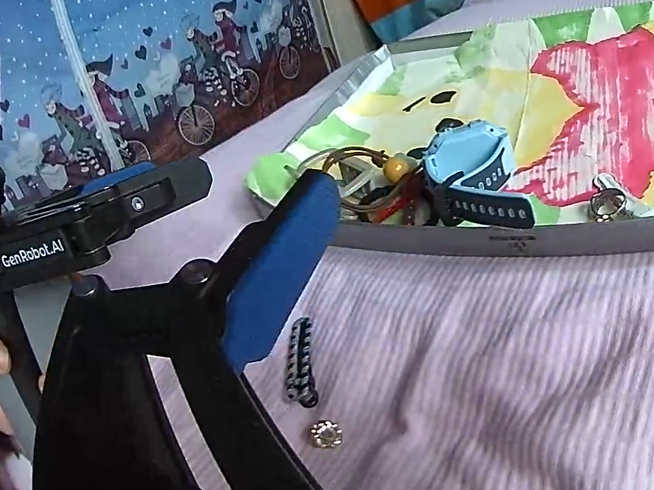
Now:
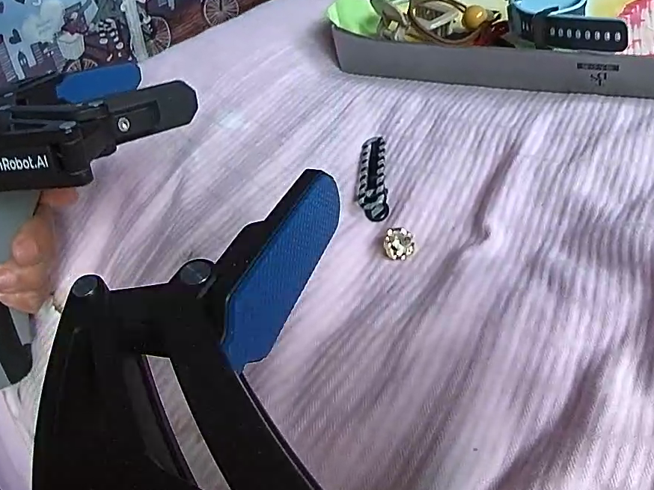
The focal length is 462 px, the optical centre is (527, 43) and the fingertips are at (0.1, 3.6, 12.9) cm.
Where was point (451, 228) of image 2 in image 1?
[374, 419]
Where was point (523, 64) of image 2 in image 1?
[435, 238]
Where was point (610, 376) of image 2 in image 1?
out of view
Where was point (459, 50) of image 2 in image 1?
[370, 227]
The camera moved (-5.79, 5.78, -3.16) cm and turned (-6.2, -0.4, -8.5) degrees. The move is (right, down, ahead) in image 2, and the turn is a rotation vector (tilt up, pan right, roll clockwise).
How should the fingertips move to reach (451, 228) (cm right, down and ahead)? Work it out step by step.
Match in image 1: (374, 419)
Lens distortion: too large to triangulate
Depth by eye: about 19.6 cm
Right of the camera: about -3.4 cm
Down from the camera: about 8.5 cm
Offset = (right, down, depth) - fingertips = (-3.4, 8.5, 19.6) - (0.1, 3.6, 12.9) = (-3.5, 4.9, 6.7) cm
Between the fingers? no
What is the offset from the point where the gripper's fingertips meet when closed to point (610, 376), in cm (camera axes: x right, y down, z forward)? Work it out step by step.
Match in image 1: out of view, so can't triangulate
Depth by eye: about 12.7 cm
Right of the camera: about 2.9 cm
Down from the camera: about 11.5 cm
Offset = (right, down, depth) - fingertips = (2.9, 11.5, 12.7) - (0.1, 3.6, 12.9) = (2.8, 7.9, -0.2) cm
Between the fingers? no
